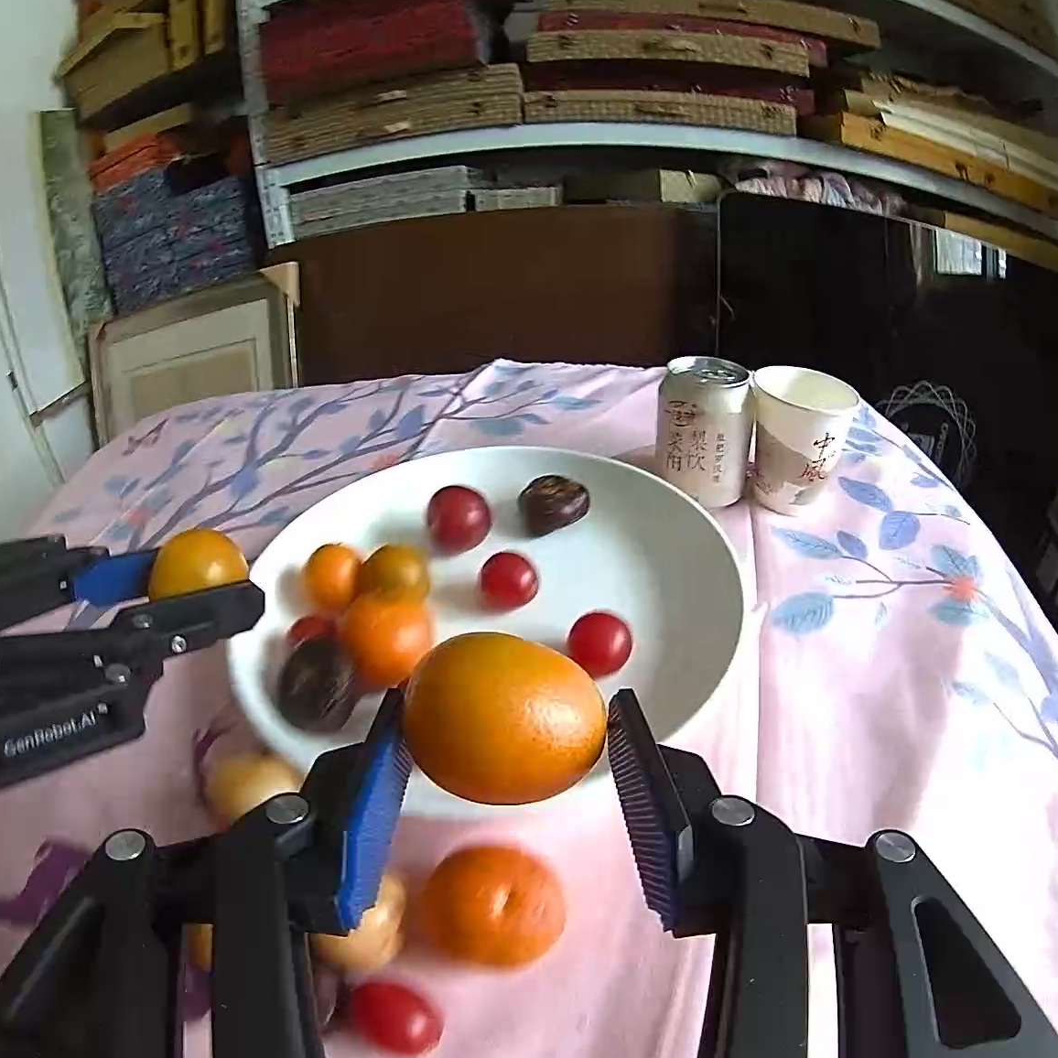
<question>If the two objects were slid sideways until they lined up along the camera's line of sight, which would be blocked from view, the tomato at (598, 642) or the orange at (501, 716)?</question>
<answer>The tomato</answer>
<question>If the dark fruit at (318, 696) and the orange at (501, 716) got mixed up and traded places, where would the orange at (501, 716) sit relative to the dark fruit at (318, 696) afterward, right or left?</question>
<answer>Left</answer>
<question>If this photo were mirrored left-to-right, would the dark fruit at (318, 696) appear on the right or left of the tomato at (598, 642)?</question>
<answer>Right</answer>
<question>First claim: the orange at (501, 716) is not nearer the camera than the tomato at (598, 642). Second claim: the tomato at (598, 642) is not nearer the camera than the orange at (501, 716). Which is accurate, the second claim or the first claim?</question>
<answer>The second claim</answer>
